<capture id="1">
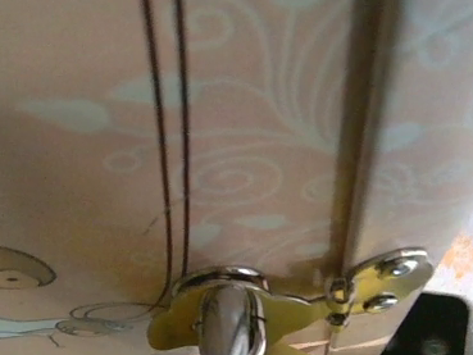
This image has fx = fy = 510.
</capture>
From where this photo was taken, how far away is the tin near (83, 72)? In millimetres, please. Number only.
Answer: 41
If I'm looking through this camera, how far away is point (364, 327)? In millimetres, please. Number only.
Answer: 97
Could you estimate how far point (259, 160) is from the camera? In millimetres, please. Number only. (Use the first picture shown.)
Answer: 53
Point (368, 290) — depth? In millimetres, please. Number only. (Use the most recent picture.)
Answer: 79
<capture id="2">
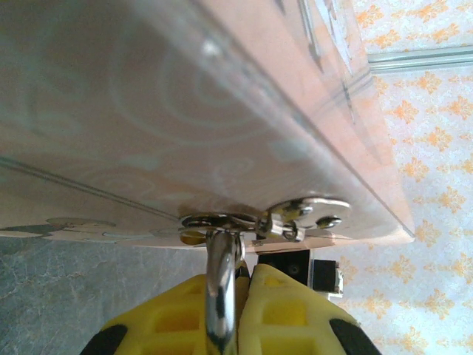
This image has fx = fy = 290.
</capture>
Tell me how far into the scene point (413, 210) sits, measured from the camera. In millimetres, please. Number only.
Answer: 637
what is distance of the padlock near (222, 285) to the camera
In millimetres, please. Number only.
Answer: 62
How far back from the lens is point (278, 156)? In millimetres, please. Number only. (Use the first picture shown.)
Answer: 53
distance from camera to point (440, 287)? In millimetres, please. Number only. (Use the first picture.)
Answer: 617
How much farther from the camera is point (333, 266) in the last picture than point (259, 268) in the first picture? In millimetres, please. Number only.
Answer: 147
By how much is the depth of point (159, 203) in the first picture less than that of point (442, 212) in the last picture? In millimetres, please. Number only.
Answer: 571
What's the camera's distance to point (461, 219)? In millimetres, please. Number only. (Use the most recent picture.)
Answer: 621
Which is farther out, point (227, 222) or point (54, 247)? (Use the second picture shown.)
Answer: point (54, 247)
